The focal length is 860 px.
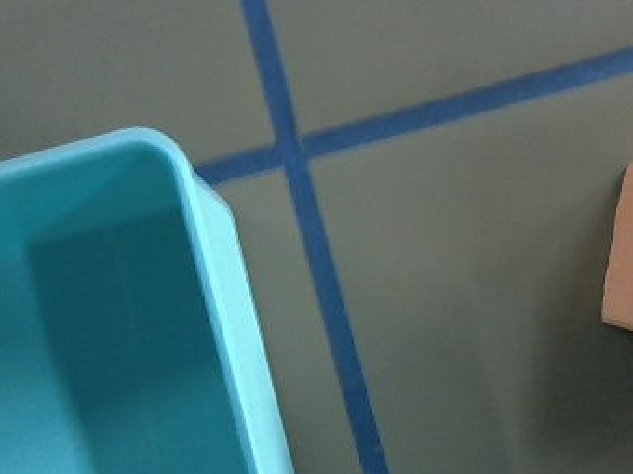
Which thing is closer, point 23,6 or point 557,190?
point 557,190

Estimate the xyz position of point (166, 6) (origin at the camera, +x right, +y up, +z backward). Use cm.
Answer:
(-5.8, 9.1, -35.1)

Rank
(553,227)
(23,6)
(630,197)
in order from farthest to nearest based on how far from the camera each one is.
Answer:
1. (23,6)
2. (553,227)
3. (630,197)

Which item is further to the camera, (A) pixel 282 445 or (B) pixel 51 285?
(B) pixel 51 285

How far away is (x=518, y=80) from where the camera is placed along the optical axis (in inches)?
13.27

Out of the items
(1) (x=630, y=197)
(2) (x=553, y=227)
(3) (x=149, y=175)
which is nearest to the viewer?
(3) (x=149, y=175)

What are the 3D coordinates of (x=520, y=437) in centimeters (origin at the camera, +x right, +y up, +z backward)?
(8.0, -7.9, -33.3)

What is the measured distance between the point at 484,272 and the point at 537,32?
9.8cm

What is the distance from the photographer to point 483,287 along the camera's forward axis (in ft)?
1.102

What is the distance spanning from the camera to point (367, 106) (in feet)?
1.125

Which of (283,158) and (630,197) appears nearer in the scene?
(630,197)

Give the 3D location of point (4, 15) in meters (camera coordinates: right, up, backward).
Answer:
(-0.122, 0.087, -0.358)

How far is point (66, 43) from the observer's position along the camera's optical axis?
13.97 inches

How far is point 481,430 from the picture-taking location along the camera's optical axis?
33.4 centimetres

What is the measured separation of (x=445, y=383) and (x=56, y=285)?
156mm

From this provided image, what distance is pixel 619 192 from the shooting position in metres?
0.331

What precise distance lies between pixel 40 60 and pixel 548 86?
7.90 inches

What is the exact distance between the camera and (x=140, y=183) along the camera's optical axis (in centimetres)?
29.3

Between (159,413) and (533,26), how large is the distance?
0.695 ft

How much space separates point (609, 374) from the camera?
0.330 meters

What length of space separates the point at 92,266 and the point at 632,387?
0.217 m

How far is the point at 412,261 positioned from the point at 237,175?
7.7 centimetres

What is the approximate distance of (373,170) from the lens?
342 mm
